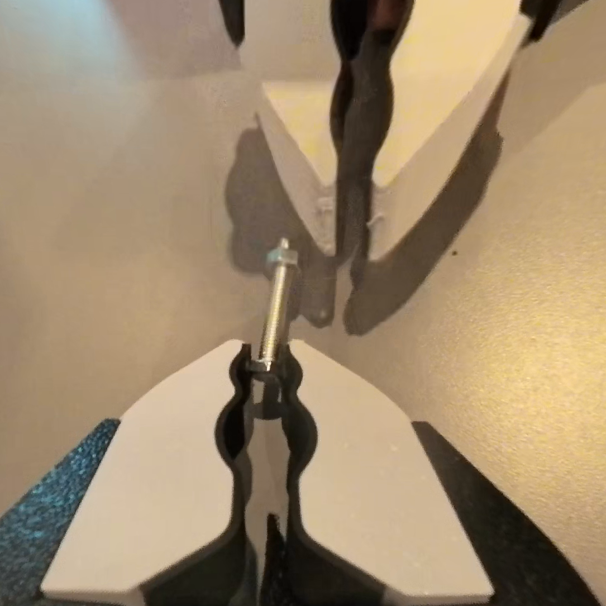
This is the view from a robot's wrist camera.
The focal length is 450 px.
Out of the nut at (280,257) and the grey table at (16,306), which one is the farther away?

The grey table

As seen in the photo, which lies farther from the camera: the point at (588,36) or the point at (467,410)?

The point at (588,36)

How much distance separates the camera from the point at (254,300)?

~6.5 inches

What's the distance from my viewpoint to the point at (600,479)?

~4.5 inches

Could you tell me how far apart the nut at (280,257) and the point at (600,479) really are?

~4.1 inches

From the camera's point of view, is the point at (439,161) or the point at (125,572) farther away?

The point at (439,161)

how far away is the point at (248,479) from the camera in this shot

~5.3 inches

